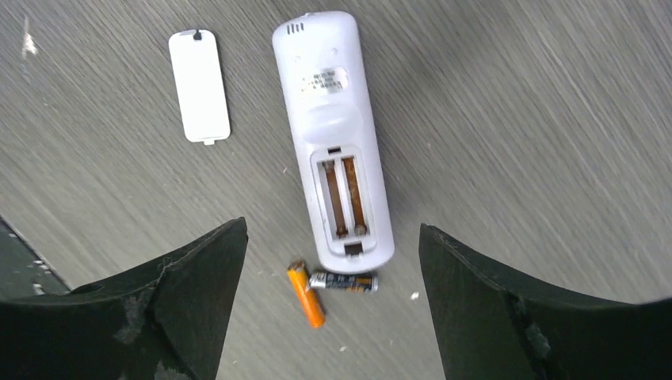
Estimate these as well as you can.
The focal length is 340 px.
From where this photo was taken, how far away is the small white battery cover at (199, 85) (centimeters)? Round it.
19 centimeters

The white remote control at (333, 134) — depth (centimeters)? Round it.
18 centimeters

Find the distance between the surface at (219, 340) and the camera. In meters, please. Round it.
0.12 meters

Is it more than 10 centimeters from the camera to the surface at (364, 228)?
yes

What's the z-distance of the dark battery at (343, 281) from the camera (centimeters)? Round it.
21 centimeters

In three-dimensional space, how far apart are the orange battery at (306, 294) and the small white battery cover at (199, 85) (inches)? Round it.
6 inches

